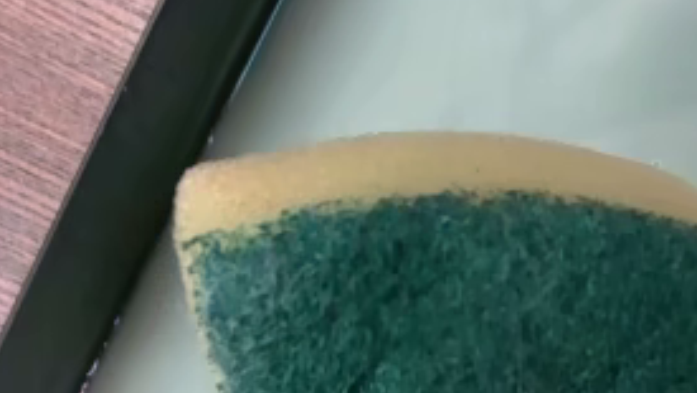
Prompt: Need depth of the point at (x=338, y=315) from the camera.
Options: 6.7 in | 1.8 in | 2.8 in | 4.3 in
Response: 2.8 in

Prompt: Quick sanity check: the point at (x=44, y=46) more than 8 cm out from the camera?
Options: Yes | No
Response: Yes

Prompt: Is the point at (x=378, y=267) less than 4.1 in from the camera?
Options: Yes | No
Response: Yes

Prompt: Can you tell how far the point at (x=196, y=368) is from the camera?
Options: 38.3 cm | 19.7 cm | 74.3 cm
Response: 19.7 cm

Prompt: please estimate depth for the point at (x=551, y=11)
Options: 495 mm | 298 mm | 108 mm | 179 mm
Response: 179 mm

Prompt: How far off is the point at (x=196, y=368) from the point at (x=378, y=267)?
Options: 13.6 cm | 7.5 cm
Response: 13.6 cm

